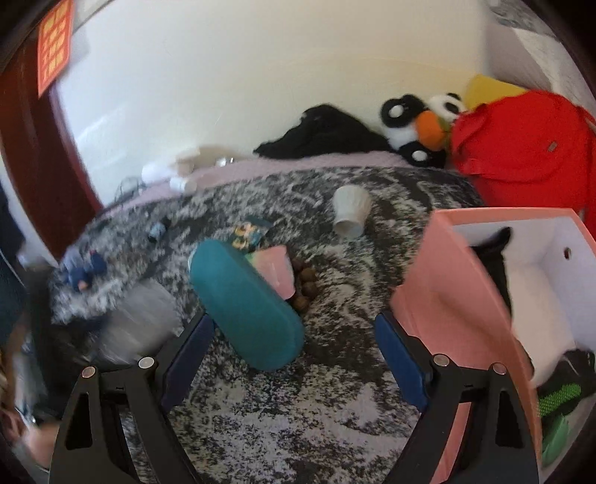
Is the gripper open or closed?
It is open.
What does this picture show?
A two-jawed gripper is over a black and grey patterned surface scattered with small items, including a teal rounded object and a white ribbed cup, with an open pink box on the right and panda plush toys and a red bag behind.
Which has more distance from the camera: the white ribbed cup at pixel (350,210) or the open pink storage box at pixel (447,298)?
the white ribbed cup
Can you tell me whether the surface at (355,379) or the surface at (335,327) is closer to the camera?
the surface at (355,379)
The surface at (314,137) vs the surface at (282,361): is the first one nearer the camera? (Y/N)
N
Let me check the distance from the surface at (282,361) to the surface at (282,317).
~4.1 centimetres
